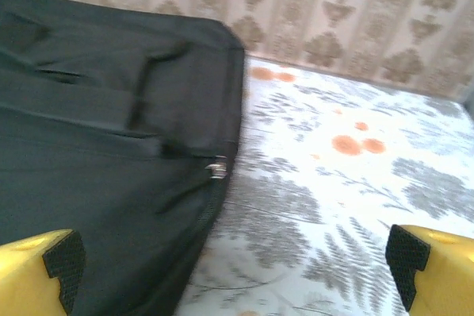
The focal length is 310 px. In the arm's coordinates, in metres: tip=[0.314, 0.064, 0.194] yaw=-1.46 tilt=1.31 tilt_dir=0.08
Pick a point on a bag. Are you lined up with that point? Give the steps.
Bag: pixel (95, 132)
Where the gripper would land if it went straight down: below the picture
Offset right in the picture ~ -0.098 m
Offset up in the picture ~ 0.135 m
Picture right, in the arm's axes = (cos(yaw), sin(yaw)) = (cos(-1.46), sin(-1.46)) = (0.111, -0.994)
Picture up, in the arm's axes = (-sin(yaw), cos(yaw)) = (0.994, 0.111)
Move = offset right * picture right + offset up * picture up = -0.098 * (0.111, -0.994) + 0.135 * (0.994, 0.111) = (0.123, 0.112) m
New position = tip + move = (0.314, 0.064) + (0.123, 0.112) = (0.437, 0.176) m
Length of the move = sqrt(0.123**2 + 0.112**2) = 0.166 m
Lined up (within 0.02 m)? 0.166 >= 0.02, so no
